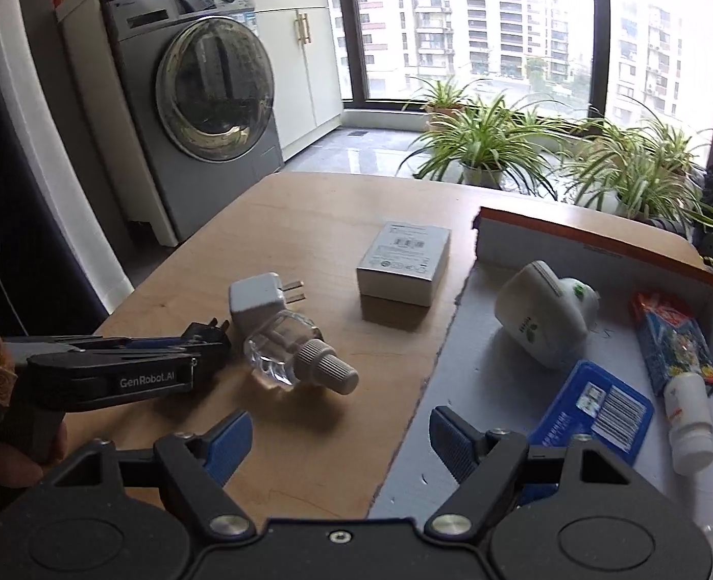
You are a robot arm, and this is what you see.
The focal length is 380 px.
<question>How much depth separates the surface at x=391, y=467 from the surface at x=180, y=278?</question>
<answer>166 millimetres</answer>
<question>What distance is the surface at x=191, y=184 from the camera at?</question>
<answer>1107 millimetres</answer>
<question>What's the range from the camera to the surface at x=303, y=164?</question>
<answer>1598 millimetres</answer>
